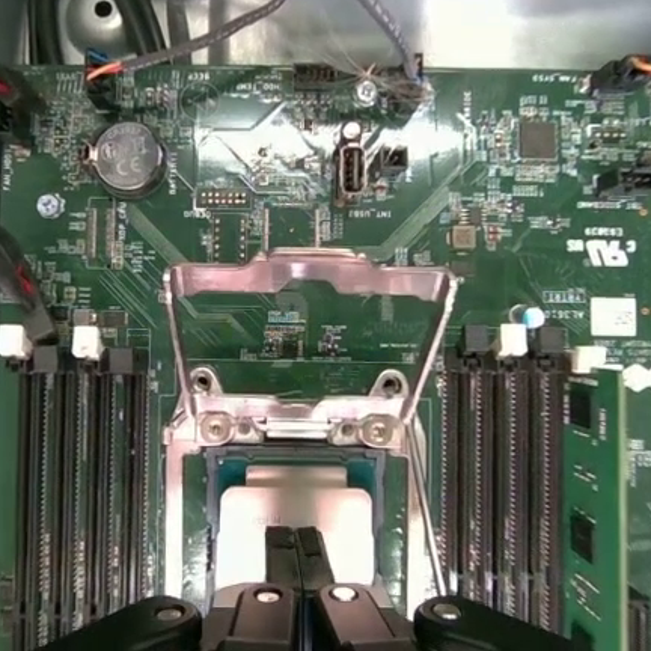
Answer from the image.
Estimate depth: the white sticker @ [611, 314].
Maybe 17.6 cm.
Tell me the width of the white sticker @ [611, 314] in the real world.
Somewhere near 1.4 cm.
